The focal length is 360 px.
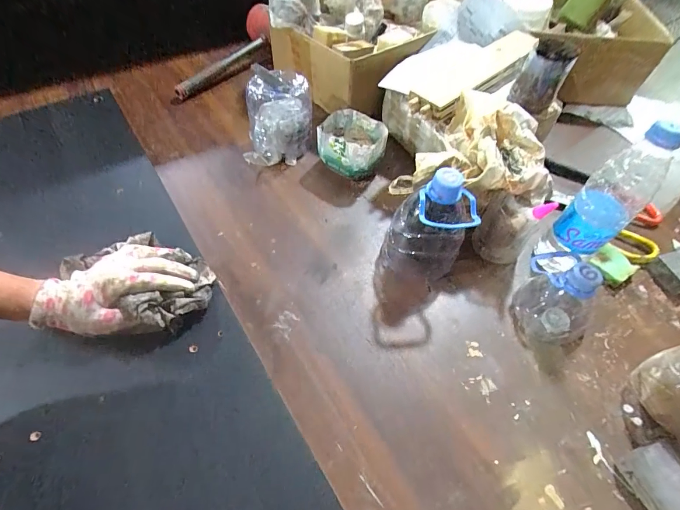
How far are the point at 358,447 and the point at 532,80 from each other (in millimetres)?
493

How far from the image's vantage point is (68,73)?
0.709 metres

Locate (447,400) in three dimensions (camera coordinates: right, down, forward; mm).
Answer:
(115, 155, 385)

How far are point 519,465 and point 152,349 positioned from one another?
39.8 centimetres

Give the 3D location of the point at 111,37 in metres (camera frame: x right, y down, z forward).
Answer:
(-0.419, -0.400, 0.660)

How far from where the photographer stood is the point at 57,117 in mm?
632

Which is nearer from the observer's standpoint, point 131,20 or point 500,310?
point 500,310

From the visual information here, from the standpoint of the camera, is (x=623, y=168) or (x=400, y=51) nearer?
(x=623, y=168)

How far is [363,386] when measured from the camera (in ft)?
1.285

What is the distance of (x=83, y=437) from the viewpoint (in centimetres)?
34.7

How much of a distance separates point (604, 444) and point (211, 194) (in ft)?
1.901

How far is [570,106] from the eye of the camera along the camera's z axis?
2.187 ft

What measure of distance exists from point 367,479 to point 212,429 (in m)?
0.161

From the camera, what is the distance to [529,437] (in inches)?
14.51

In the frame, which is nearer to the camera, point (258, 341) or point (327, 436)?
point (327, 436)

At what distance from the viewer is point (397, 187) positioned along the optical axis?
557mm

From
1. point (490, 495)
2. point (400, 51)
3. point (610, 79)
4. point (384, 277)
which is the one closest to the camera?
point (490, 495)

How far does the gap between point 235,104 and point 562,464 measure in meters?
0.696

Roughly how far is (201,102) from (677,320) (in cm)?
79.1

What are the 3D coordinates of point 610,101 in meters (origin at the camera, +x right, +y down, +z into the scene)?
(0.487, -0.276, 0.648)

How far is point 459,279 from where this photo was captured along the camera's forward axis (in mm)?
471

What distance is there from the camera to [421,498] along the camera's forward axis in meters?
0.339

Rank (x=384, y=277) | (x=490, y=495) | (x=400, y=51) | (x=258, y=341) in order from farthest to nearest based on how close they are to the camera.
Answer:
(x=400, y=51) → (x=384, y=277) → (x=258, y=341) → (x=490, y=495)
